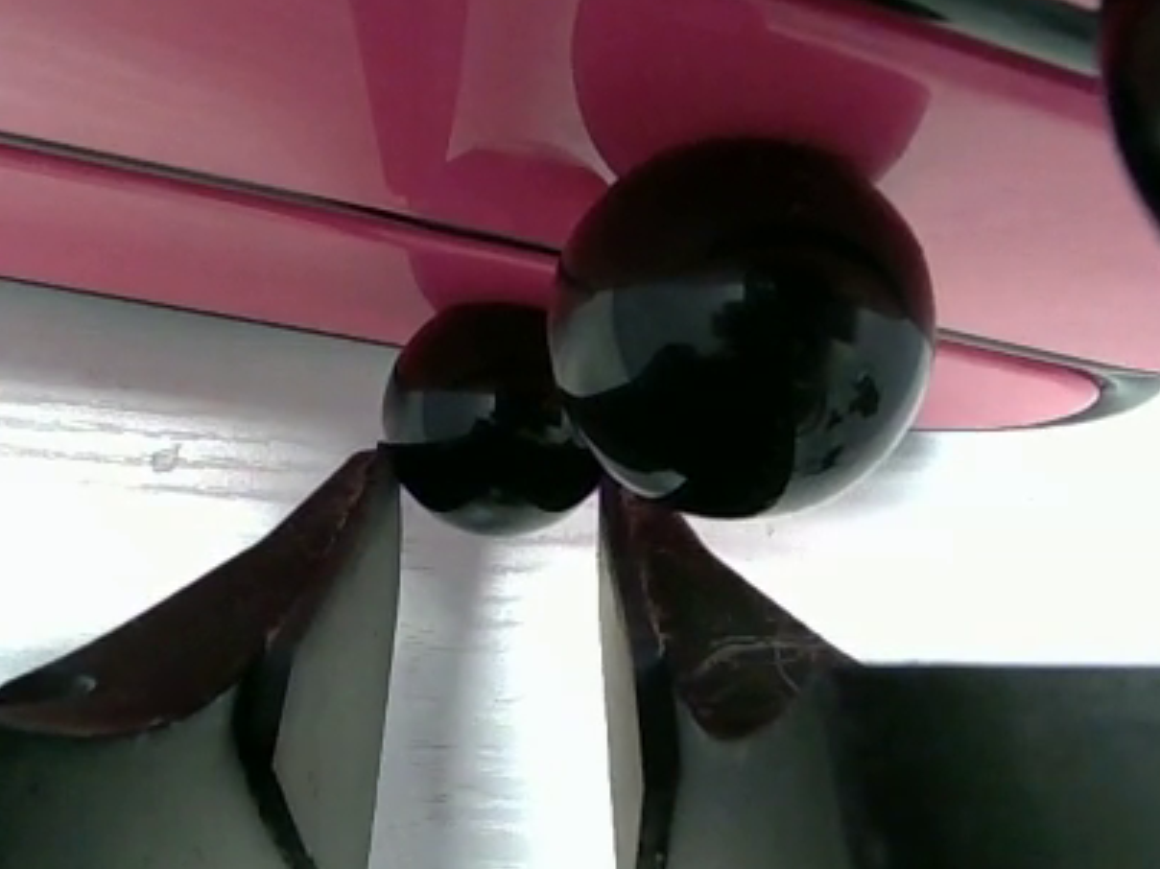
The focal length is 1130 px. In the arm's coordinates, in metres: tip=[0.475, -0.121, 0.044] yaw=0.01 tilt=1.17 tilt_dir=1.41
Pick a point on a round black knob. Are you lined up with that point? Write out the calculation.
Round black knob: pixel (744, 294)
Going straight down, the gripper lands at: (499, 483)
Offset right in the picture ≈ -0.009 m (measured in the arm's xy plane; from this camera angle, the point appears right of the landing spot)
Offset up in the picture ≈ 0.003 m
Picture right, in the arm's axes = (cos(yaw), sin(yaw)) = (cos(0.01), sin(0.01)) = (1.000, 0.010)
Picture up, in the arm's axes = (-sin(yaw), cos(yaw)) = (-0.010, 1.000)
Move = offset right × picture right + offset up × picture up = -0.009 × (1.000, 0.010) + 0.003 × (-0.010, 1.000) = (-0.009, 0.003) m
Target = tip + move = (0.475, -0.121) + (-0.009, 0.003) = (0.466, -0.118) m
Length of the move = √((-0.009)² + 0.003²) = 0.009 m
Lined up (within 0.02 m)? 0.009 < 0.02, so yes
